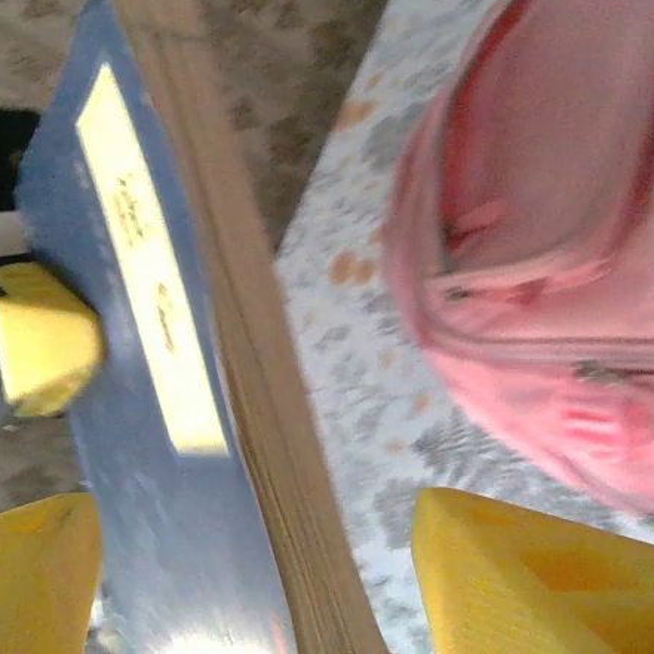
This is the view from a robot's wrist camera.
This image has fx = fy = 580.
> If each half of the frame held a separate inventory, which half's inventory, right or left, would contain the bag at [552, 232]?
right
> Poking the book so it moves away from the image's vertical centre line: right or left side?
right
